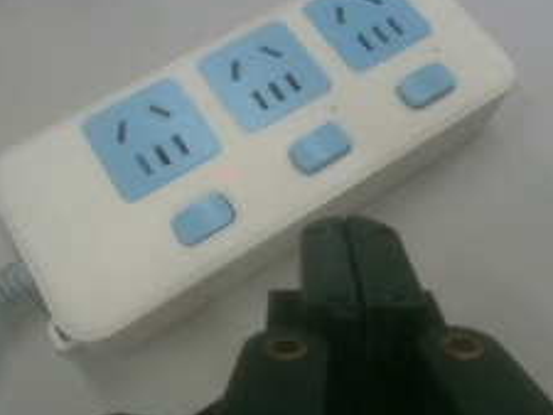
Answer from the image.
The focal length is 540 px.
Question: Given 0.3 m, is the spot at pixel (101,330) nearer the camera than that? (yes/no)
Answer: Yes

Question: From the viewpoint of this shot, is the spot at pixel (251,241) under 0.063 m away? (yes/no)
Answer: No

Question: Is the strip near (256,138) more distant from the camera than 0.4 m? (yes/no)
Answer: No

